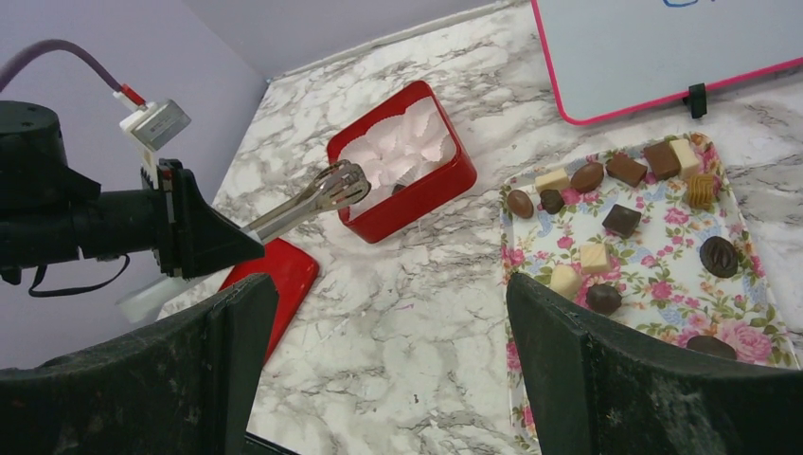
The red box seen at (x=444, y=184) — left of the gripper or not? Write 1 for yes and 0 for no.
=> 0
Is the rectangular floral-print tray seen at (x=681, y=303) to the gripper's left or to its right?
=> right
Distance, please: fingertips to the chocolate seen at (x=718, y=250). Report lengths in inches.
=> 13.2
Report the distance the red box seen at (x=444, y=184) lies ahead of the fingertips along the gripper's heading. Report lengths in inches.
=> 11.6
